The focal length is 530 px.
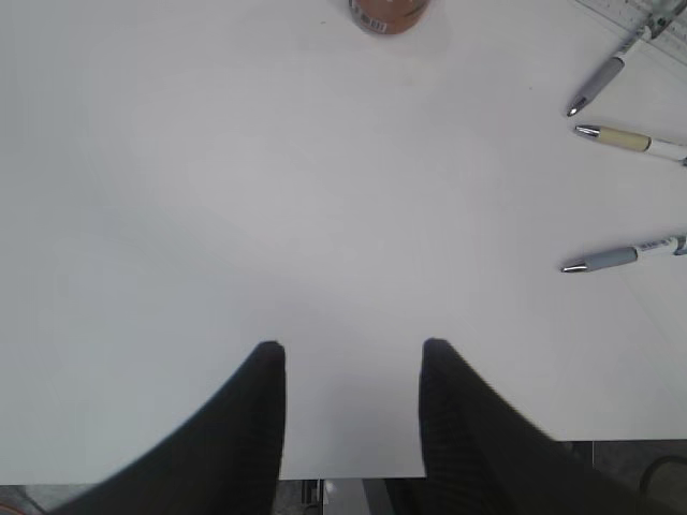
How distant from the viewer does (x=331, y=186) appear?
1.253ft

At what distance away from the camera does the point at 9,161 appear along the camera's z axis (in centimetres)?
36.5

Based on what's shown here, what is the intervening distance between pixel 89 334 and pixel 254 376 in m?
0.315

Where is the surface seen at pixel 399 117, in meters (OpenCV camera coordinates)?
(0.041, -0.090, 0.386)

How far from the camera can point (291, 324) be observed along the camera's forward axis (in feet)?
1.242

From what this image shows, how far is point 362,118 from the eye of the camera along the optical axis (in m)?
0.384

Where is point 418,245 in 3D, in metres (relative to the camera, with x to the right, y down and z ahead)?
(0.055, 0.003, 0.386)

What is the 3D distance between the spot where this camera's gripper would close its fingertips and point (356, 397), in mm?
274

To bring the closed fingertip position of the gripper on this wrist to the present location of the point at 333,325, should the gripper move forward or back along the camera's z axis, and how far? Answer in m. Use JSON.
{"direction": "forward", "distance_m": 0.260}

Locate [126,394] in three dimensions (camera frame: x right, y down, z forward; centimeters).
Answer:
(-15.1, 10.7, 37.0)

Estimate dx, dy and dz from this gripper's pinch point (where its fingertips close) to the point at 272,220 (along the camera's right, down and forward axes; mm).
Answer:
(-53, -47, 258)

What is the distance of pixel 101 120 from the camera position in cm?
37.0

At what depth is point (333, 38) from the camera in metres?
0.383

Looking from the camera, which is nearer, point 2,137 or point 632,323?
point 2,137

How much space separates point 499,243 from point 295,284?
15.3 centimetres

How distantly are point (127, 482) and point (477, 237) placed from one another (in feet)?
1.140

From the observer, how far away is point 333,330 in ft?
1.250

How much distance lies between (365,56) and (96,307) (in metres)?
0.261

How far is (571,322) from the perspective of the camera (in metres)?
0.395

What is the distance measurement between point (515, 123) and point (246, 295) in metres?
0.234

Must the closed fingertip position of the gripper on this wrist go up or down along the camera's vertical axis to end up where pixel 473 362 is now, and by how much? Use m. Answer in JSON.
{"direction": "down", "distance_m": 0.057}

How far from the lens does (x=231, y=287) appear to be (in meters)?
0.376

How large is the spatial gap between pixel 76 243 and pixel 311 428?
21.0cm

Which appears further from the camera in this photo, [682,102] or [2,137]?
[682,102]
